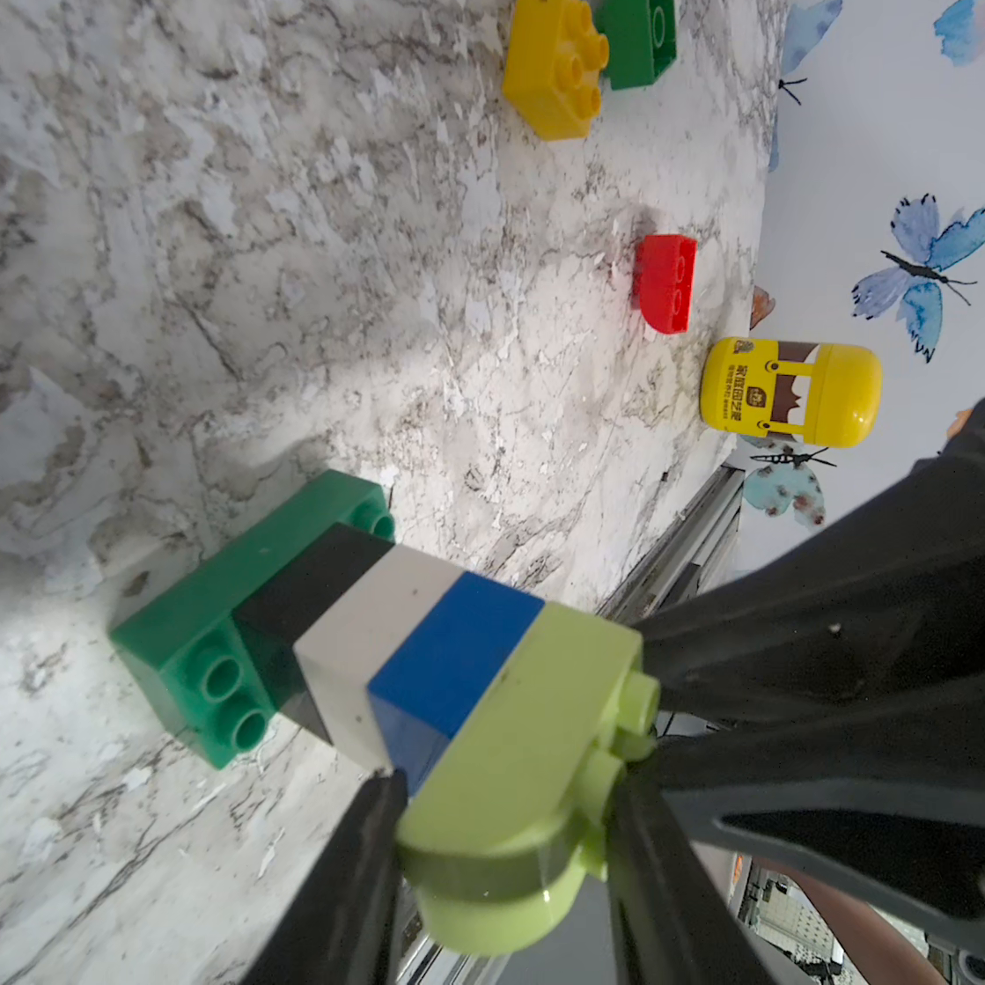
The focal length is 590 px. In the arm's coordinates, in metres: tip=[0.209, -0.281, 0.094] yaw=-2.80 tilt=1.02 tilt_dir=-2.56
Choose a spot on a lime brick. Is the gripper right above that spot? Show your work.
Lime brick: pixel (522, 752)
Spot straight below the gripper: (340, 722)
Error right in the image ~ -0.003 m
Error up in the image ~ 0.014 m (measured parallel to the ground, though from here the point appears below the landing spot)
Image right, in the arm's axes = (cos(yaw), sin(yaw)) = (cos(-2.80), sin(-2.80)) = (-0.942, -0.335)
Image up, in the arm's axes = (-sin(yaw), cos(yaw)) = (0.335, -0.942)
Move = error right * image right + error up * image up = -0.003 * (-0.942, -0.335) + 0.014 * (0.335, -0.942) = (0.008, -0.012) m
Goal = tip + move = (0.209, -0.281) + (0.008, -0.012) = (0.217, -0.293) m
Length of the move = sqrt(0.008**2 + (-0.012)**2) = 0.014 m
Lined up (within 0.02 m)? 0.014 < 0.02, so yes
